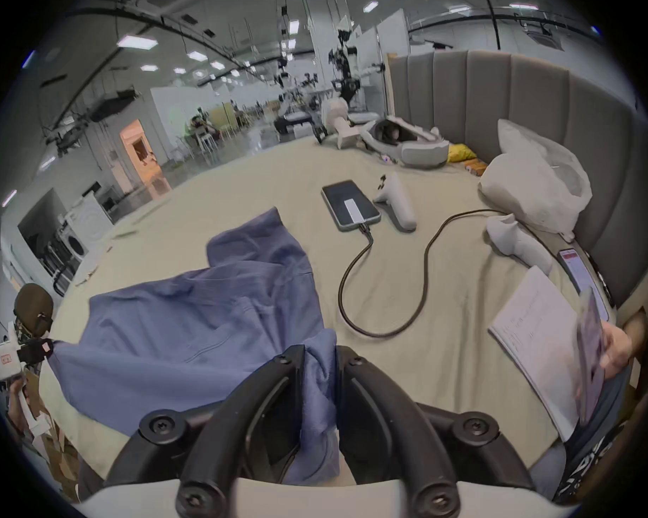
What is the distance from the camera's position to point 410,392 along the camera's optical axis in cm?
14.8

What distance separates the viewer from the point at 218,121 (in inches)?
187.22

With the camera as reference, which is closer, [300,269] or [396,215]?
[300,269]

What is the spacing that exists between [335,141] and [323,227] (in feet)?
1.806

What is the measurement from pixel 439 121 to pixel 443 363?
29.43 inches

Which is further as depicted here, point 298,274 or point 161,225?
point 161,225

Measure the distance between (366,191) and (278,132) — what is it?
151.74 inches

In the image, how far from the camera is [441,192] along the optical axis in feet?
1.146

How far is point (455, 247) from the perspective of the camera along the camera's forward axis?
252 mm

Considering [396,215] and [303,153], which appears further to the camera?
[303,153]

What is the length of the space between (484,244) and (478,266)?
0.052m

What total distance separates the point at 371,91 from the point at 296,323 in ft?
13.489

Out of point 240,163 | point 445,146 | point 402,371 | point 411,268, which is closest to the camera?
point 402,371

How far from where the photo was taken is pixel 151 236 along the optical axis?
1.486ft

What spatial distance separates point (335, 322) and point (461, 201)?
13.09 inches

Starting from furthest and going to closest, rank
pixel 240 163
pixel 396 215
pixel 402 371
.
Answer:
pixel 240 163
pixel 396 215
pixel 402 371

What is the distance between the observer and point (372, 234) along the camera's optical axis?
0.976ft

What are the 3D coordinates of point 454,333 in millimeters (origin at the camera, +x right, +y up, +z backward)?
(139, -79, -175)

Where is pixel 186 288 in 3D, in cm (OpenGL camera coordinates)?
(-19.6, -4.2, -24.1)

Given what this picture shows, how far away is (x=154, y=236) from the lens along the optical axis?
44.8 centimetres

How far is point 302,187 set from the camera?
445 mm

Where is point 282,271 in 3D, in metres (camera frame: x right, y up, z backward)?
(-0.054, -0.016, -0.256)

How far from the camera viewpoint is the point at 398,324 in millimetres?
197
